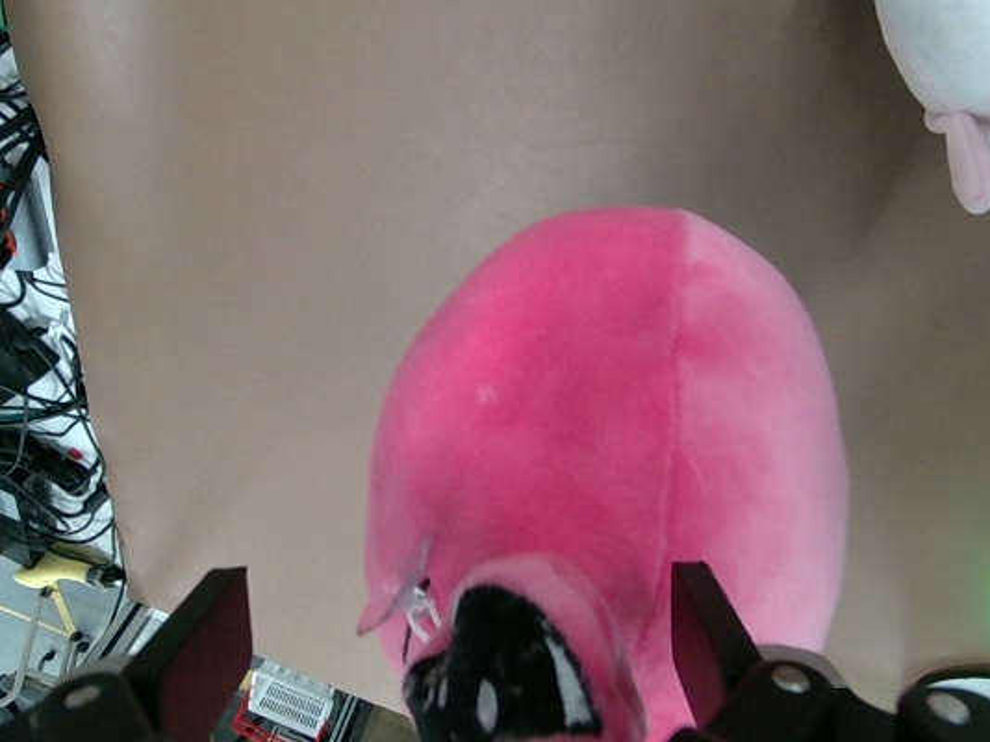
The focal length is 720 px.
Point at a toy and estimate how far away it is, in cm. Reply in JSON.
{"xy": [609, 412], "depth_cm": 16.9}
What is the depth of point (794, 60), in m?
0.393
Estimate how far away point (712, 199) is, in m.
0.457
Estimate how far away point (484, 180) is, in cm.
49.5
